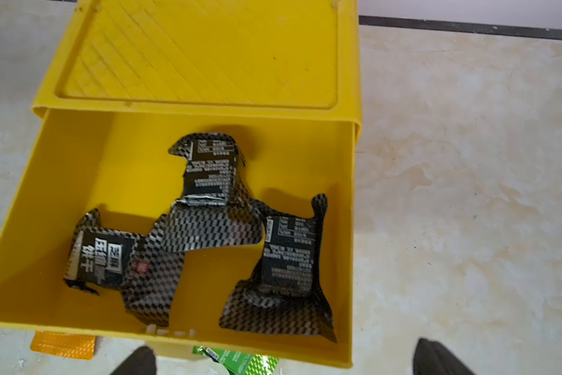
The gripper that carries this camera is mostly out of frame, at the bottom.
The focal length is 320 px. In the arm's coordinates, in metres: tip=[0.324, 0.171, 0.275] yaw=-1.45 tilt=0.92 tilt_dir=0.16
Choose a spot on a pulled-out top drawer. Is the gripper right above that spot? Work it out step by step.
Pulled-out top drawer: pixel (12, 224)
Spot straight below the gripper: (295, 357)
Offset right in the picture ~ -0.153 m
Offset up in the picture ~ 0.058 m
Picture right, in the arm's axes = (cos(yaw), sin(yaw)) = (cos(-1.45), sin(-1.45)) = (0.121, -0.993)
Picture up, in the arm's axes = (-sin(yaw), cos(yaw)) = (0.993, 0.121)
Move = offset right * picture right + offset up * picture up = -0.153 * (0.121, -0.993) + 0.058 * (0.993, 0.121) = (0.039, 0.159) m
New position = tip + move = (0.324, 0.171) + (0.039, 0.159) = (0.363, 0.330) m
Distance to move = sqrt(0.039**2 + 0.159**2) = 0.164 m
Lined up (within 0.02 m)? 0.164 >= 0.02, so no
